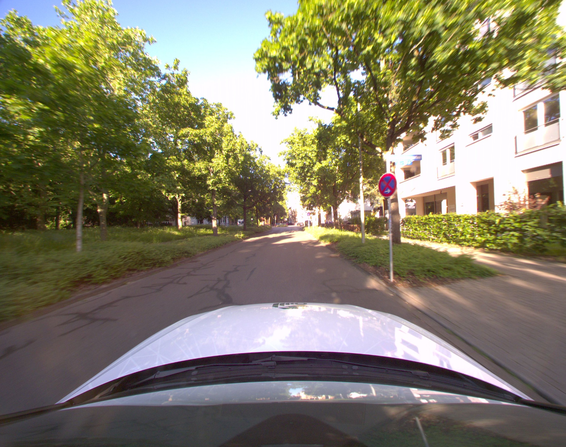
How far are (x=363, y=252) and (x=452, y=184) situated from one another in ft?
41.5

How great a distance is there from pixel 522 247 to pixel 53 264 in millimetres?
13638

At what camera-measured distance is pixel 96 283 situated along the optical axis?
5.59 metres

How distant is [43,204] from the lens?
15.2 m

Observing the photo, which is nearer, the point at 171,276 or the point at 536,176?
the point at 171,276

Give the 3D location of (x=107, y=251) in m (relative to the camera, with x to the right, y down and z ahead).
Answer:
(-5.52, 0.88, 6.53)

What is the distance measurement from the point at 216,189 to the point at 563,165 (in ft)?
62.3

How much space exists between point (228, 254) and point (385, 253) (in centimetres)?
761

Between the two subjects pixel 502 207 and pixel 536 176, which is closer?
pixel 502 207

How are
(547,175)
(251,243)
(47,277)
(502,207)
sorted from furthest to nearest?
1. (251,243)
2. (547,175)
3. (502,207)
4. (47,277)

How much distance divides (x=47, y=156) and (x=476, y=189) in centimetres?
2056

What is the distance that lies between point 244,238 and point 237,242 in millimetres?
3576

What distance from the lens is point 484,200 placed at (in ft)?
51.4

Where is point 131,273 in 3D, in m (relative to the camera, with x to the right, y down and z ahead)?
(-4.97, 1.62, 6.77)

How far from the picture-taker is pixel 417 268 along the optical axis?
5403mm

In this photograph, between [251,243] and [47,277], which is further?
[251,243]

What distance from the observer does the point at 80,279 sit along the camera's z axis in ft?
17.1

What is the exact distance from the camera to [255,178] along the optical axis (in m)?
23.8

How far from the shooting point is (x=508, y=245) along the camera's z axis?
24.9ft

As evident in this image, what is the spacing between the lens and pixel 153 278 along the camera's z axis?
6.71 metres

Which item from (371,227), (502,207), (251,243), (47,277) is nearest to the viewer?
(47,277)

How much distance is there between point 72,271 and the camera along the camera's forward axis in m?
5.19

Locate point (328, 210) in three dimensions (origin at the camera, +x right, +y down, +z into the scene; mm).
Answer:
(12006, -3470, 61838)
